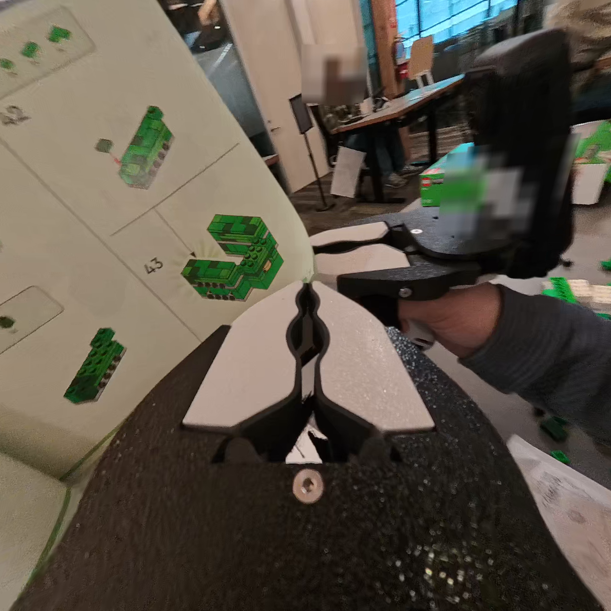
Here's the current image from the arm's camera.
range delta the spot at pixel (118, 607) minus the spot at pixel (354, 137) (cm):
-262.4
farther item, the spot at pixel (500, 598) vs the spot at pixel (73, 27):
spot at pixel (73, 27)
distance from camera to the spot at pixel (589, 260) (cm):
36.0
